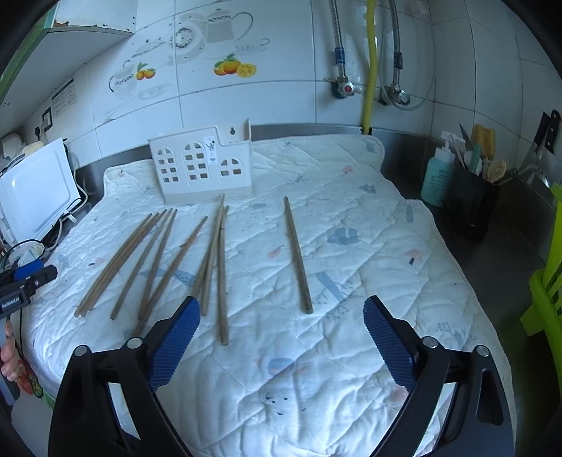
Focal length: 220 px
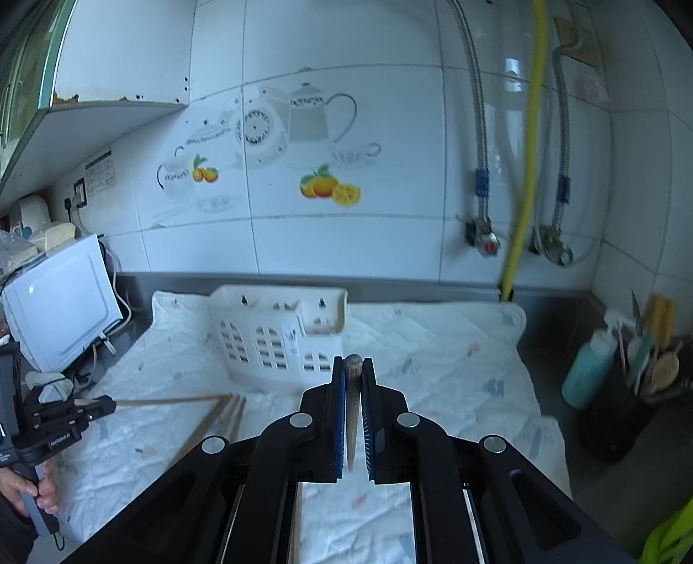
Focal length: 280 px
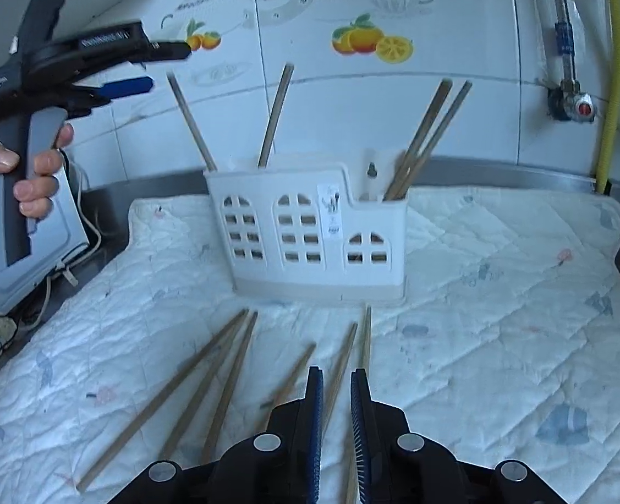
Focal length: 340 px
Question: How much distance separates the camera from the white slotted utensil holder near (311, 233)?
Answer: Roughly 311 mm

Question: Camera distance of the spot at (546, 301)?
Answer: Roughly 290 mm

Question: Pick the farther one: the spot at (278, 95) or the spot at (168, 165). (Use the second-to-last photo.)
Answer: The spot at (168, 165)

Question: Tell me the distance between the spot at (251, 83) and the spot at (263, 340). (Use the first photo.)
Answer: Roughly 503 mm

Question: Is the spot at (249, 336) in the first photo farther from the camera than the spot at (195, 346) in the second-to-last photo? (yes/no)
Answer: No

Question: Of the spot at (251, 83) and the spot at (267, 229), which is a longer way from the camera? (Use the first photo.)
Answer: The spot at (251, 83)

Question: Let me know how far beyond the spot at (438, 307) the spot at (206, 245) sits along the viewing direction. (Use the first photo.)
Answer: Roughly 105 mm

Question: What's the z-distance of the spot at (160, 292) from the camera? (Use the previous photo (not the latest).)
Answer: Roughly 550 mm

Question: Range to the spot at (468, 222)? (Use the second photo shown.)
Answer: Roughly 412 mm

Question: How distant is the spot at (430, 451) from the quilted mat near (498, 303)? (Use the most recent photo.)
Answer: Roughly 286 mm

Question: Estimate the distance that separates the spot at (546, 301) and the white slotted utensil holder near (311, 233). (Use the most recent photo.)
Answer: Roughly 255 mm

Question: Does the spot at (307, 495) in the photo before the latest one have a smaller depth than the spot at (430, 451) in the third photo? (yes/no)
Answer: No

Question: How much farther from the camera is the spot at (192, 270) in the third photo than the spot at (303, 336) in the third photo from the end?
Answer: 270 mm

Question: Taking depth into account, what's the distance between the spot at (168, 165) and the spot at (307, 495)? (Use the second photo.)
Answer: Roughly 615 mm

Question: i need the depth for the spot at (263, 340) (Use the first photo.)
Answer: Roughly 175 mm

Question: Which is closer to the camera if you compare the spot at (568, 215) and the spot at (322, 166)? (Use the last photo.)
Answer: The spot at (322, 166)

